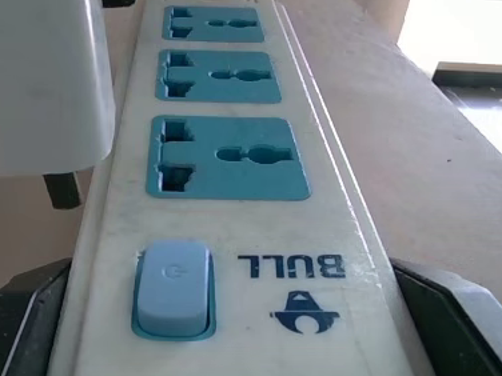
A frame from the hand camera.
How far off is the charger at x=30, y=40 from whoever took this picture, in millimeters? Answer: It's about 75 mm away.
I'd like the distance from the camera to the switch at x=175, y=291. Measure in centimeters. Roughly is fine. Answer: 8 cm, roughly.
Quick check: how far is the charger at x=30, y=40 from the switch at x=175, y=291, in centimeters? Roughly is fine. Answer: Around 4 cm, point to point.
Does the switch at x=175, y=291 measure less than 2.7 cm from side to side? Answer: Yes.
